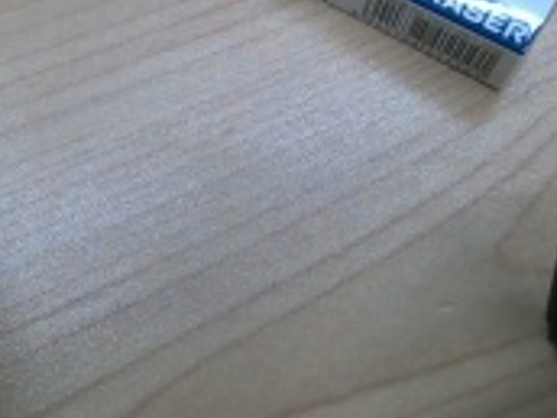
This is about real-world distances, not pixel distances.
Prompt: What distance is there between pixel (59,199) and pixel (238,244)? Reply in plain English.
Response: Close to 2.8 centimetres.

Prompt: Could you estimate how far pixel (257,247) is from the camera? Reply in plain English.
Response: Maybe 10.5 centimetres.

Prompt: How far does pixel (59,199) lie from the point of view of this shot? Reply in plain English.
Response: It's roughly 10.4 centimetres from the lens.

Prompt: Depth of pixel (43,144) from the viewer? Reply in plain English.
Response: Looks like 10.7 centimetres.

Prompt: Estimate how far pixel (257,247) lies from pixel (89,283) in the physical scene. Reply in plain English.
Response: Approximately 2.5 centimetres.

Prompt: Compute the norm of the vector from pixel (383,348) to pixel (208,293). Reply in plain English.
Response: They're about 2.5 centimetres apart.

